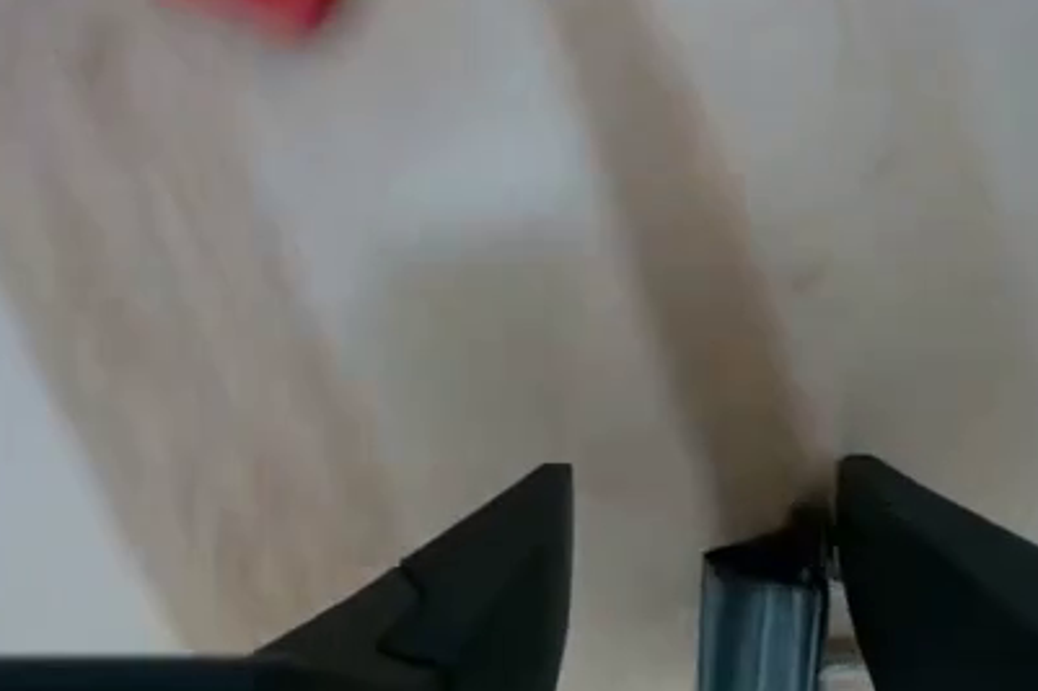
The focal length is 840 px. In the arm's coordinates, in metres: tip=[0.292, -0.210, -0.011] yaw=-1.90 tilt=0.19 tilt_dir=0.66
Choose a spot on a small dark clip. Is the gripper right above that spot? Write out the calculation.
Small dark clip: pixel (757, 676)
Where the gripper would land: (709, 503)
Error right in the picture ≈ 0.007 m
Error up in the picture ≈ -0.017 m
Picture right, in the arm's axes = (cos(yaw), sin(yaw)) = (cos(-1.90), sin(-1.90)) = (-0.323, -0.946)
Picture up, in the arm's axes = (-sin(yaw), cos(yaw)) = (0.946, -0.323)
Move = error right × picture right + error up × picture up = 0.007 × (-0.323, -0.946) + (-0.017) × (0.946, -0.323) = (-0.018, -0.001) m
Goal = tip + move = (0.292, -0.210) + (-0.018, -0.001) = (0.274, -0.211) m
Length of the move = √((-0.018)² + (-0.001)²) = 0.018 m
Lined up (within 0.02 m)? 0.018 < 0.02, so yes
